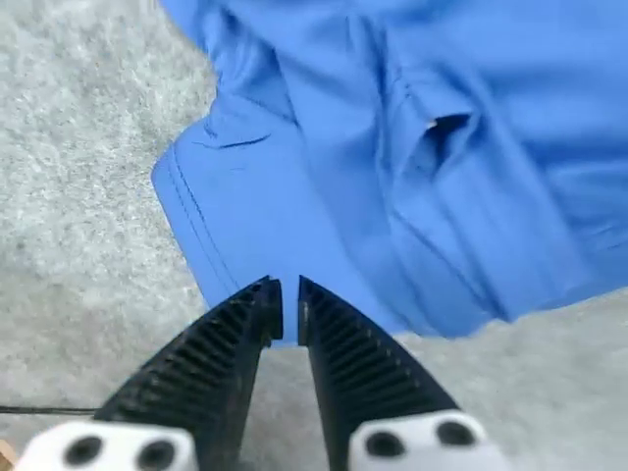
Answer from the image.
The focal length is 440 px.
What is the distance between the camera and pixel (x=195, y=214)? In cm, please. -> About 18.9 cm
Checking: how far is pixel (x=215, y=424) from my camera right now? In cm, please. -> About 8.1 cm
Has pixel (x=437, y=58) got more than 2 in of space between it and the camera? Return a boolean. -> True
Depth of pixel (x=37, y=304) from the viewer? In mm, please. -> About 226 mm
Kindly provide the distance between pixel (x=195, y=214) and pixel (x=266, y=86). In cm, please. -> About 6.2 cm
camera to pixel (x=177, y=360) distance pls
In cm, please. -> About 9.5 cm
